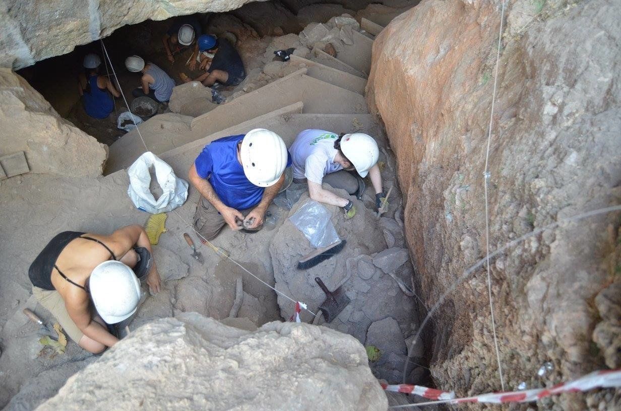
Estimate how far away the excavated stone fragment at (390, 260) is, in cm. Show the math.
Edges: (374, 265), (407, 250)
Actual size ~ 33.1 cm
Size in the image = sqrt((407 - 374)**2 + (265 - 250)**2) = 36 px
Focal length ~ 420 px
Depth = focal length * actual size / size in the image = 420 * 33.1 / 36 = 386.2 cm
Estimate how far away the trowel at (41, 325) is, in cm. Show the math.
Edges: (25, 308), (54, 339)
Actual size ~ 35.6 cm
Size in the image = sqrt((54 - 25)**2 + (339 - 308)**2) = 42 px
Depth = focal length * actual size / size in the image = 420 * 35.6 / 42 = 356.0 cm
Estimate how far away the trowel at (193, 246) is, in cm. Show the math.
Edges: (183, 233), (202, 263)
Actual size ~ 36.1 cm
Size in the image = sqrt((202 - 183)**2 + (263 - 233)**2) = 36 px
Depth = focal length * actual size / size in the image = 420 * 36.1 / 36 = 421.2 cm
